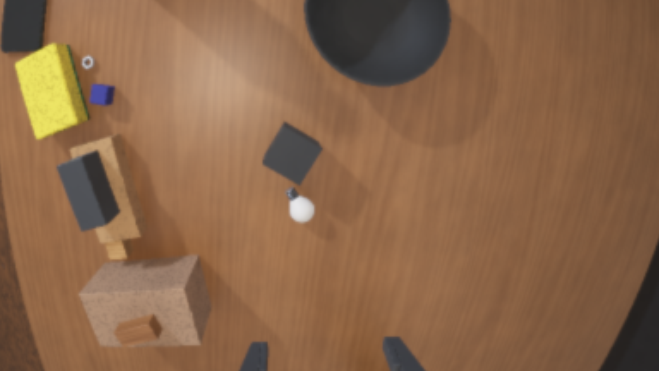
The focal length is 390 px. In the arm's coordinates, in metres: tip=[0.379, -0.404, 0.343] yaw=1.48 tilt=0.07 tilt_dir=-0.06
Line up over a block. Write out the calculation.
Block: at (292, 153)
Where the gripper would land: (297, 159)
Offset right in the picture ≈ -0.005 m
Offset up in the picture ≈ 0.006 m
Picture right, in the arm's axes = (cos(yaw), sin(yaw)) = (cos(1.48), sin(1.48)) = (0.091, 0.996)
Picture up, in the arm's axes = (-sin(yaw), cos(yaw)) = (-0.996, 0.091)
Move = offset right × picture right + offset up × picture up = -0.005 × (0.091, 0.996) + 0.006 × (-0.996, 0.091) = (-0.006, -0.004) m
Goal = tip + move = (0.379, -0.404) + (-0.006, -0.004) = (0.373, -0.408) m
Distance to move = √((-0.006)² + (-0.004)²) = 0.007 m
Already lined up (within 0.02 m)? 0.007 < 0.02, so yes
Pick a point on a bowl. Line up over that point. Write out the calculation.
Bowl: at (376, 12)
Where the gripper would land: (297, 159)
Offset right in the picture ≈ 0.088 m
Offset up in the picture ≈ 0.151 m
Picture right, in the arm's axes = (cos(yaw), sin(yaw)) = (cos(1.48), sin(1.48)) = (0.091, 0.996)
Picture up, in the arm's axes = (-sin(yaw), cos(yaw)) = (-0.996, 0.091)
Move = offset right × picture right + offset up × picture up = 0.088 × (0.091, 0.996) + 0.151 × (-0.996, 0.091) = (-0.142, 0.101) m
Goal = tip + move = (0.379, -0.404) + (-0.142, 0.101) = (0.237, -0.303) m
Distance to move = √((-0.142)² + 0.101²) = 0.174 m
Already lined up (within 0.02 m)? 0.174 ≥ 0.02, so no
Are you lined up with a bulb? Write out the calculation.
Bulb: at (299, 206)
Where the gripper would land: (297, 159)
Offset right in the picture ≈ 0.002 m
Offset up in the picture ≈ -0.056 m
Picture right, in the arm's axes = (cos(yaw), sin(yaw)) = (cos(1.48), sin(1.48)) = (0.091, 0.996)
Picture up, in the arm's axes = (-sin(yaw), cos(yaw)) = (-0.996, 0.091)
Move = offset right × picture right + offset up × picture up = 0.002 × (0.091, 0.996) + (-0.056) × (-0.996, 0.091) = (0.056, -0.003) m
Goal = tip + move = (0.379, -0.404) + (0.056, -0.003) = (0.435, -0.407) m
Distance to move = √(0.056² + (-0.003)²) = 0.056 m
Lined up (within 0.02 m)? 0.056 ≥ 0.02, so no
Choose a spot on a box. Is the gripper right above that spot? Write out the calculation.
Box: at (120, 189)
Where the gripper would land: (297, 159)
Offset right in the picture ≈ -0.196 m
Offset up in the picture ≈ -0.031 m
Picture right, in the arm's axes = (cos(yaw), sin(yaw)) = (cos(1.48), sin(1.48)) = (0.091, 0.996)
Picture up, in the arm's axes = (-sin(yaw), cos(yaw)) = (-0.996, 0.091)
Move = offset right × picture right + offset up × picture up = -0.196 × (0.091, 0.996) + (-0.031) × (-0.996, 0.091) = (0.013, -0.198) m
Goal = tip + move = (0.379, -0.404) + (0.013, -0.198) = (0.392, -0.602) m
Distance to move = √(0.013² + (-0.198)²) = 0.198 m
Lined up (within 0.02 m)? 0.198 ≥ 0.02, so no
